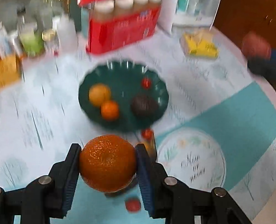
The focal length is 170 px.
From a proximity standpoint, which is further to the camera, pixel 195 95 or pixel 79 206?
pixel 195 95

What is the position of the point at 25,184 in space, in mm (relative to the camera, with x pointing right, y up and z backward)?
(-247, -172, -300)

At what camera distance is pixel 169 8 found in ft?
1.788

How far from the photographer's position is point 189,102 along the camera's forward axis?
0.485 meters

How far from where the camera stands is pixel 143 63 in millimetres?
500

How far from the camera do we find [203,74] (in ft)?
1.831

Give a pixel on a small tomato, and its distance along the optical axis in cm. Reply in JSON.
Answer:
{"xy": [146, 82], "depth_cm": 46.8}

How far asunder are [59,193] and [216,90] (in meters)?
0.562

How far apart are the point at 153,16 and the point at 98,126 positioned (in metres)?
0.414

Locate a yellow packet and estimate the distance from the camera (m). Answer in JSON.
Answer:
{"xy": [201, 46], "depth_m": 0.555}

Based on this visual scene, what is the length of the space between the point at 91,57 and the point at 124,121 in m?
0.264

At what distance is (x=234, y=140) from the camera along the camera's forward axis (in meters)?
0.440

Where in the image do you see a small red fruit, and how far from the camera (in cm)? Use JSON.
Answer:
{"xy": [133, 205], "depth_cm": 30.0}

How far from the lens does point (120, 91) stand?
0.462 metres

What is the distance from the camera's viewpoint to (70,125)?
0.396 meters

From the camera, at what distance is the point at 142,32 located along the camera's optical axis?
0.566m

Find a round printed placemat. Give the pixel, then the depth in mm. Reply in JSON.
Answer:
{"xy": [191, 162], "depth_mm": 392}

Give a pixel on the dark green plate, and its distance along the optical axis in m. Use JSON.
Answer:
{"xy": [157, 90], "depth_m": 0.469}

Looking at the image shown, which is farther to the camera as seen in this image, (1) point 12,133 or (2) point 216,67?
(2) point 216,67

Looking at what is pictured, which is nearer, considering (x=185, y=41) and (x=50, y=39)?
(x=50, y=39)

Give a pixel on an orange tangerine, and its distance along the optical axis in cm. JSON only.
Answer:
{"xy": [107, 161], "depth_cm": 9.6}

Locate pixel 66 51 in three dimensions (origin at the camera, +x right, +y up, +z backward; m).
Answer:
(-0.246, 0.214, -0.532)

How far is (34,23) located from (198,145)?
0.610m
